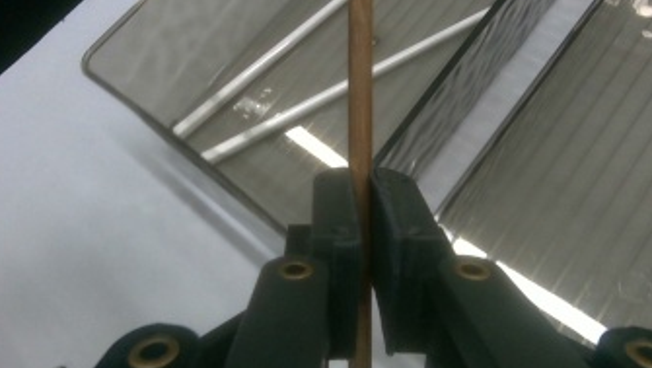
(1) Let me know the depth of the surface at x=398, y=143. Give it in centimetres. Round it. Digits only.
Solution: 16
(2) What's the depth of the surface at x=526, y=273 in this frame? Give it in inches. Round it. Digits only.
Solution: 8
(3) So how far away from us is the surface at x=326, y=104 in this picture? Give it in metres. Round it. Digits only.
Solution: 0.26
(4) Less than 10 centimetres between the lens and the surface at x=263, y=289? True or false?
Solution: true
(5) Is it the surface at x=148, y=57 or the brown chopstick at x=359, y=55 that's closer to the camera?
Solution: brown chopstick at x=359, y=55
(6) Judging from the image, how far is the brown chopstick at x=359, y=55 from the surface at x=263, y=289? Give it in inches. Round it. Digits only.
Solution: 2
